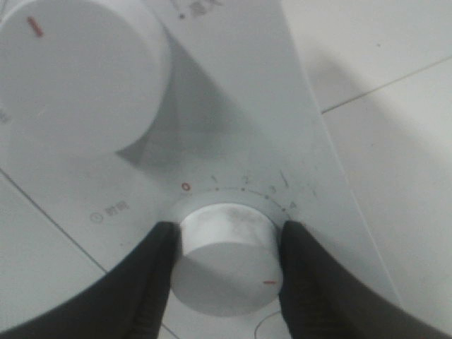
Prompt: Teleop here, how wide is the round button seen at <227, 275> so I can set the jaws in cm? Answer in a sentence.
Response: The round button seen at <227, 275> is approximately 3 cm in width.

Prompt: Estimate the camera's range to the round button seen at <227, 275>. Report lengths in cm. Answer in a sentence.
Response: The round button seen at <227, 275> has a depth from the camera of 11 cm.

